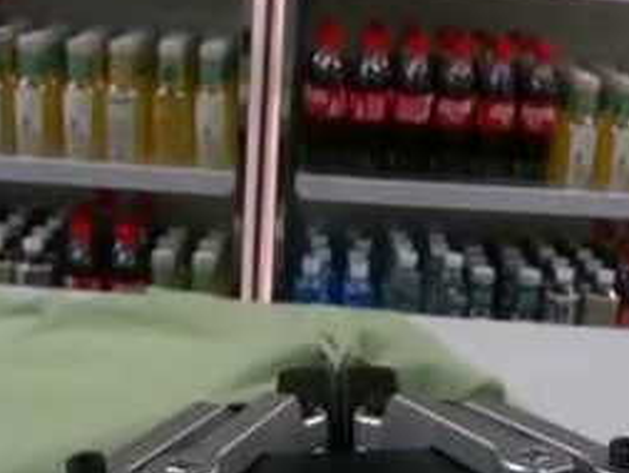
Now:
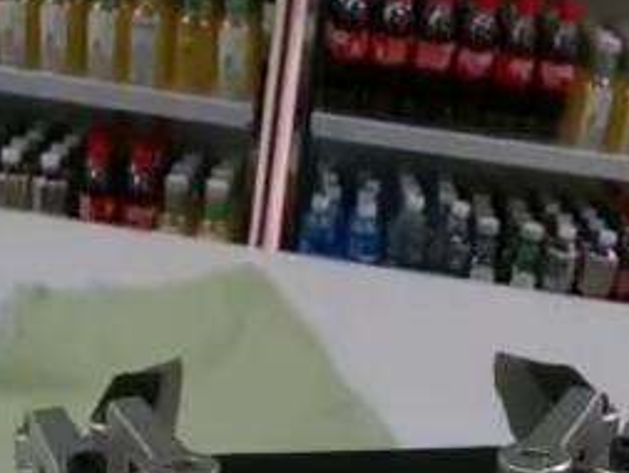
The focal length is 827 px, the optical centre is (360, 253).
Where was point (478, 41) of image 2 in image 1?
[457, 90]
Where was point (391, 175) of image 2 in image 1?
[381, 233]
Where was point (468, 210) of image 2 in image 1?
[462, 261]
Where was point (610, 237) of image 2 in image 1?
[608, 277]
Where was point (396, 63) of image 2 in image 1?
[376, 119]
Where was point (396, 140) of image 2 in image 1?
[383, 196]
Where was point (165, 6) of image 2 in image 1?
[140, 80]
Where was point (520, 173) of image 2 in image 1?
[511, 219]
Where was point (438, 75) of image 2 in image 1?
[420, 127]
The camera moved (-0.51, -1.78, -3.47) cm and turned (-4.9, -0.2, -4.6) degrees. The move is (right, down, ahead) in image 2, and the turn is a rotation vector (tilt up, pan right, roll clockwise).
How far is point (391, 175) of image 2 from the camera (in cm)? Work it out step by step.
Same point in image 1: (381, 233)
Lens distortion: small
Without the rotation = (381, 233) rotated by (4.9, 0.2, 4.6) degrees = (388, 164)
Disparity in y = 164 - 175 = -11 px
Pixels from centre = 164 - 253 = -89 px
Depth = (focal length * move down - pixels from centre * move ahead) / disparity = (827 * (-1.78) - (-89) * (-3.47)) / (-11) = (-1472.06 - 308.83) / (-11) = -1780.89 / (-11) = 161.9 cm
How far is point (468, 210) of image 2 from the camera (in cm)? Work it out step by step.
Same point in image 1: (462, 261)
Lens distortion: small
Without the rotation = (462, 261) rotated by (4.9, 0.2, 4.6) degrees = (467, 199)
Disparity in y = 199 - 210 = -11 px
Pixels from centre = 199 - 253 = -54 px
Depth = (focal length * move down - pixels from centre * move ahead) / disparity = (827 * (-1.78) - (-54) * (-3.47)) / (-11) = (-1472.06 - 187.38) / (-11) = -1659.44 / (-11) = 150.9 cm
